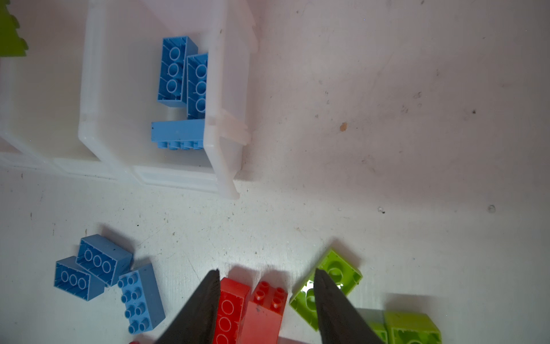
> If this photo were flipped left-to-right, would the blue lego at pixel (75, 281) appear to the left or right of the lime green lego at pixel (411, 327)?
Right.
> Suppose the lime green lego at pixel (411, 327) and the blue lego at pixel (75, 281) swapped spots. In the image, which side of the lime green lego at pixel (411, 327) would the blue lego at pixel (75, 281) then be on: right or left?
Right.
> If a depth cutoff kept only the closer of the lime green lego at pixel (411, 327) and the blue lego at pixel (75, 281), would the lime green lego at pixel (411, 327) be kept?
Yes.
